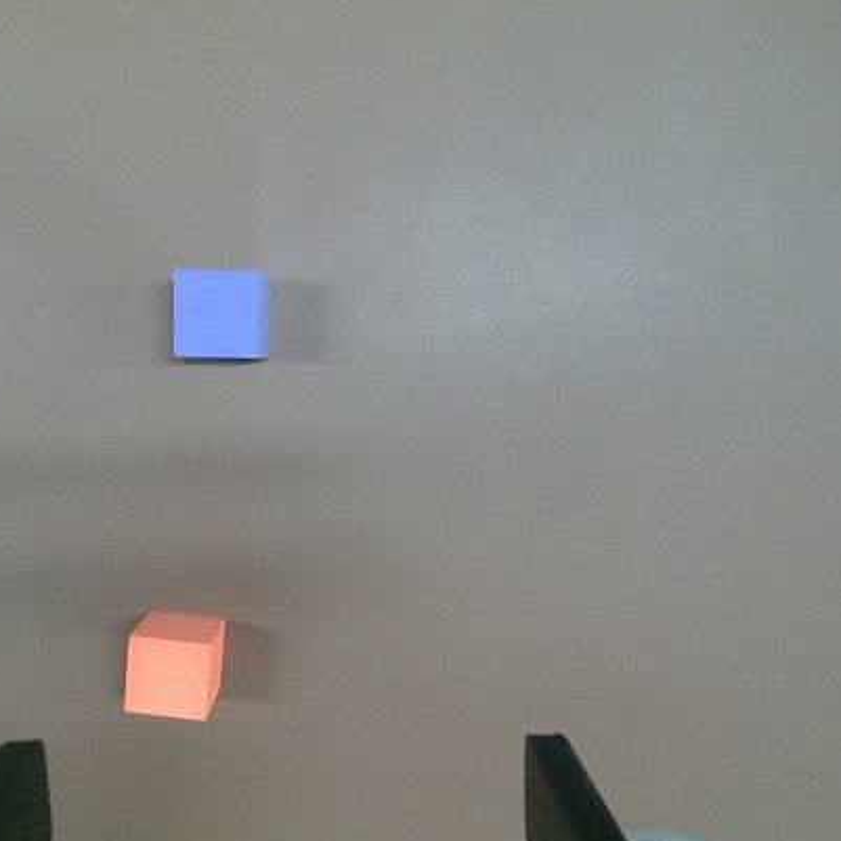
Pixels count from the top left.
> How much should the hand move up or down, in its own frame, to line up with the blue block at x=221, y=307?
Up by 0.116 m
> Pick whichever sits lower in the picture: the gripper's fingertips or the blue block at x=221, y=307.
The gripper's fingertips
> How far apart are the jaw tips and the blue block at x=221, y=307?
Approximately 0.433 m
